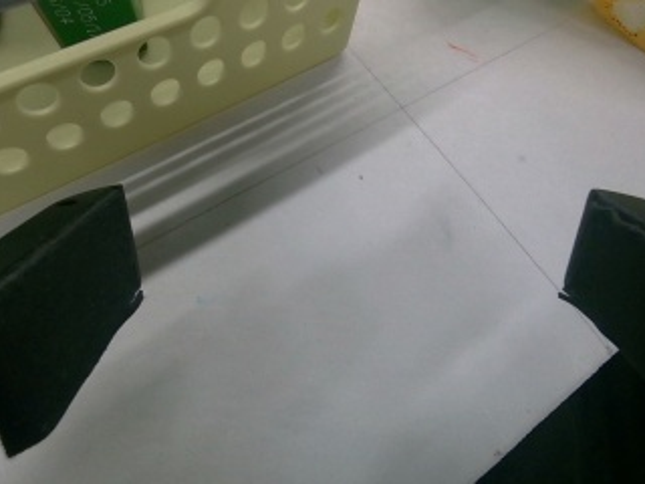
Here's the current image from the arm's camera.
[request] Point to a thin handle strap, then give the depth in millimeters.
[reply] Can't see any thin handle strap
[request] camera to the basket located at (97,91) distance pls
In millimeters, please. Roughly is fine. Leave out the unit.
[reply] 116
